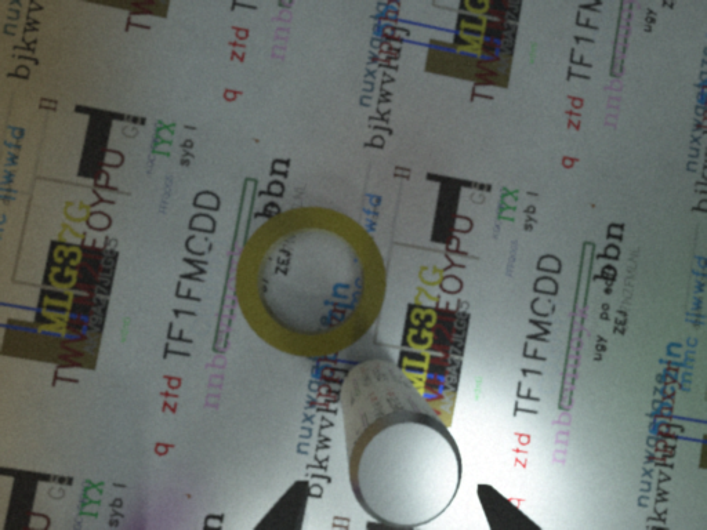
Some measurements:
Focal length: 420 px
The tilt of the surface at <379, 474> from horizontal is 0 degrees.
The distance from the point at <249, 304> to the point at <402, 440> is 0.152 m.
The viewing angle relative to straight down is 4 degrees.
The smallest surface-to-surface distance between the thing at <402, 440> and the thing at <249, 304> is 0.018 m.
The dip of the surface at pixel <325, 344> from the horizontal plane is 0 degrees.
